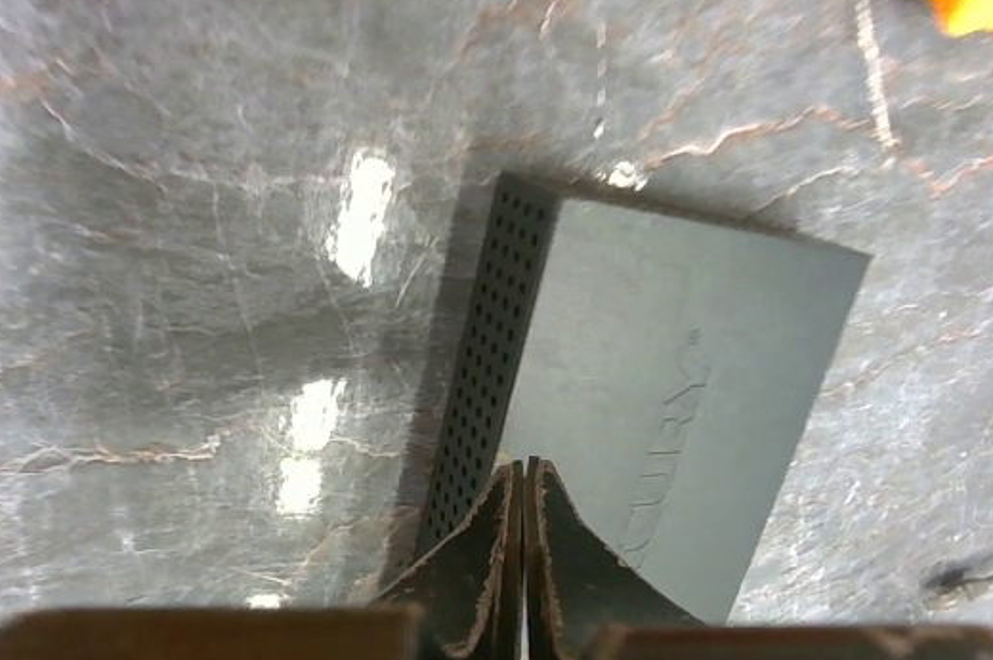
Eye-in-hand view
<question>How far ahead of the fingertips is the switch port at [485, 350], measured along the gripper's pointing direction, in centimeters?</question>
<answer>2.9</answer>
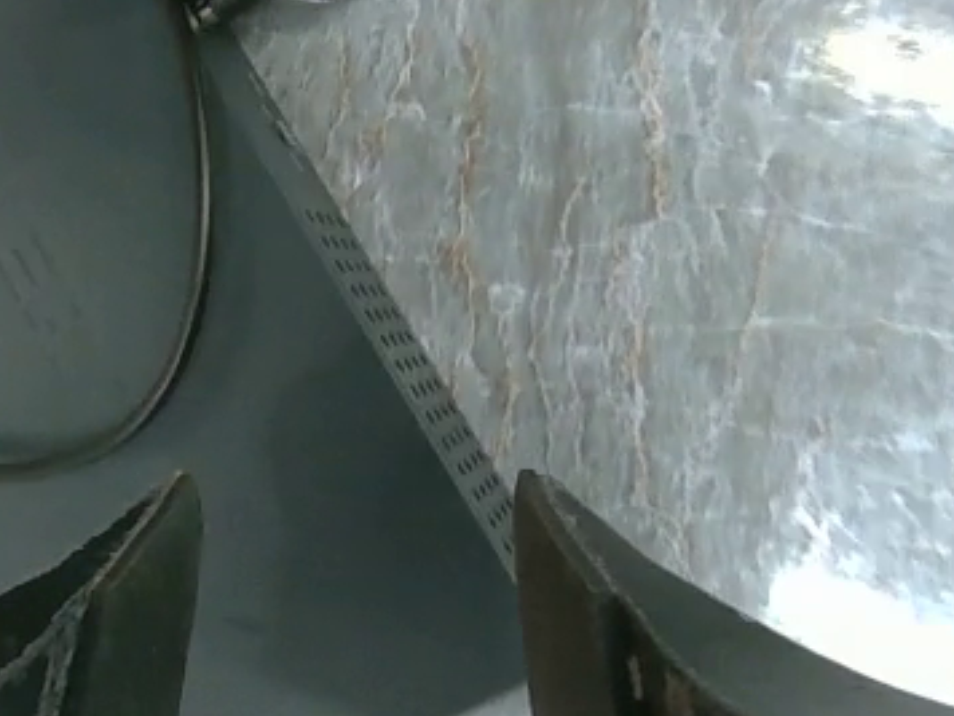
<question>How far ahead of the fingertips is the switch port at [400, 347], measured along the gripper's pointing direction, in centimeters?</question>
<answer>4.0</answer>
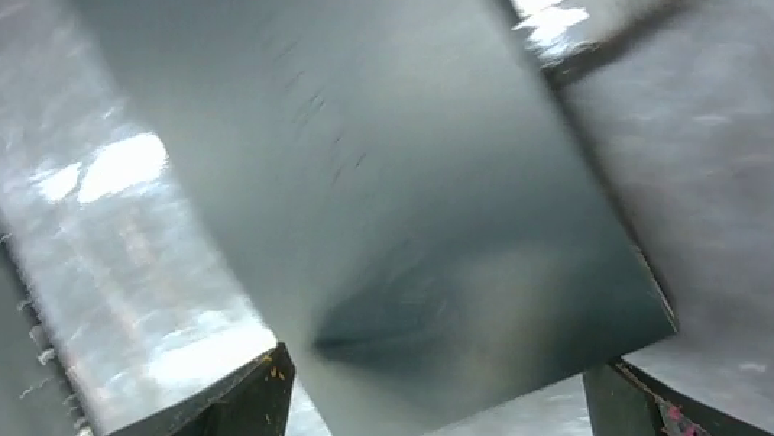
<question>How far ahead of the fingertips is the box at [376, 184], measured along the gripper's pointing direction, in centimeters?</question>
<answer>2.7</answer>
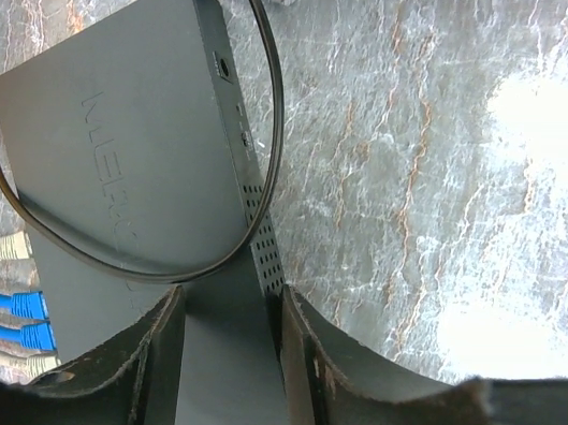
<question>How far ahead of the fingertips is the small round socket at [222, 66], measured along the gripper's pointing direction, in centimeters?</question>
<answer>6.3</answer>
